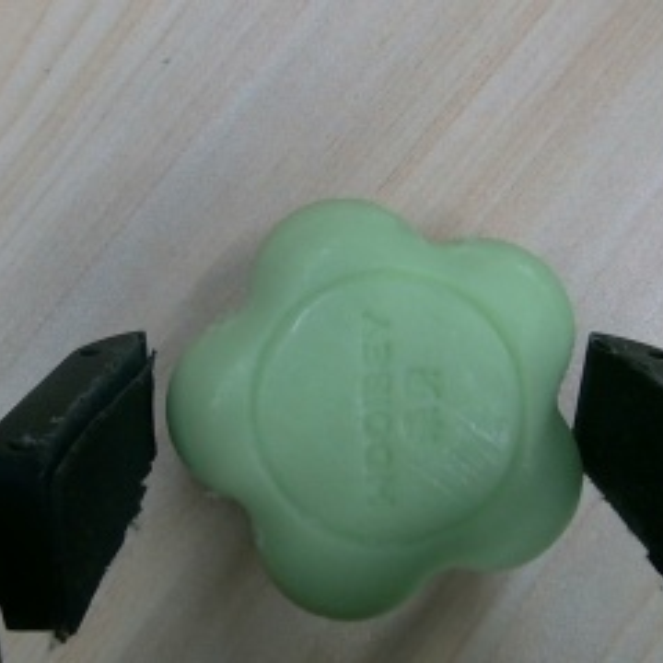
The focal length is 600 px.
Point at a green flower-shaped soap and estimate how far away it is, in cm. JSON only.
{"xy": [366, 421], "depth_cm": 8.4}
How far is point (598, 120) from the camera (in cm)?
12.3
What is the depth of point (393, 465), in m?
0.083
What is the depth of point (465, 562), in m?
0.086
